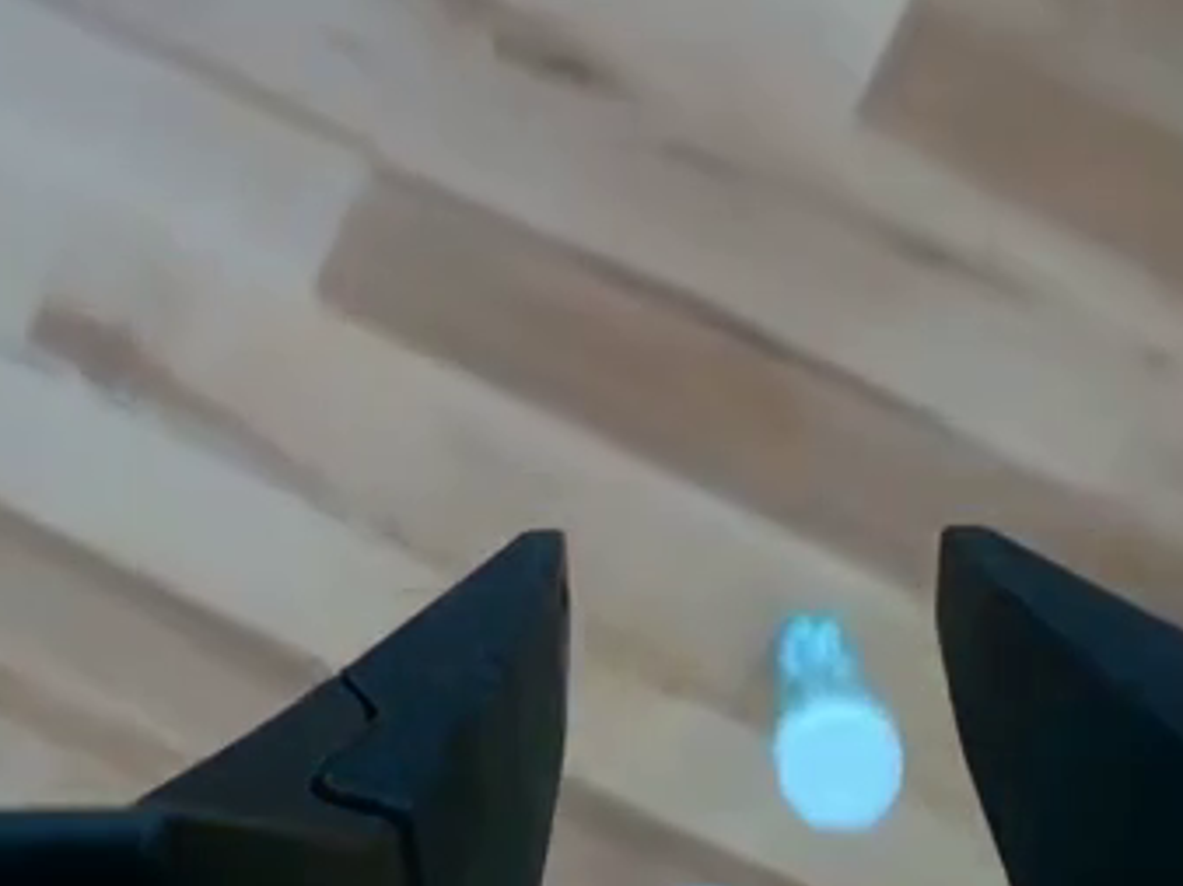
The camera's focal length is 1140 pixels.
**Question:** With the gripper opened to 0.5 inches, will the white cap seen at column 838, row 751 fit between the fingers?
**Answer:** No

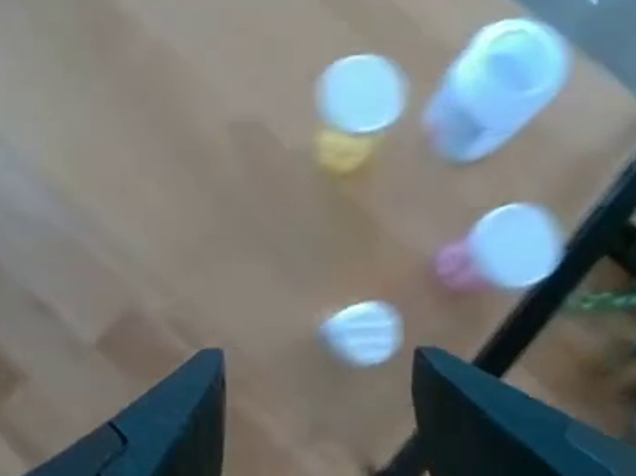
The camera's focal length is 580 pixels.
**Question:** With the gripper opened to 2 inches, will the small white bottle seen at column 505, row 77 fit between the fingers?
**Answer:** Yes

